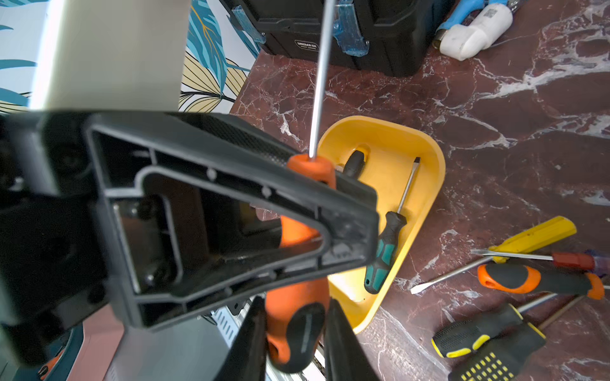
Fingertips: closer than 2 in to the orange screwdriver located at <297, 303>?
yes

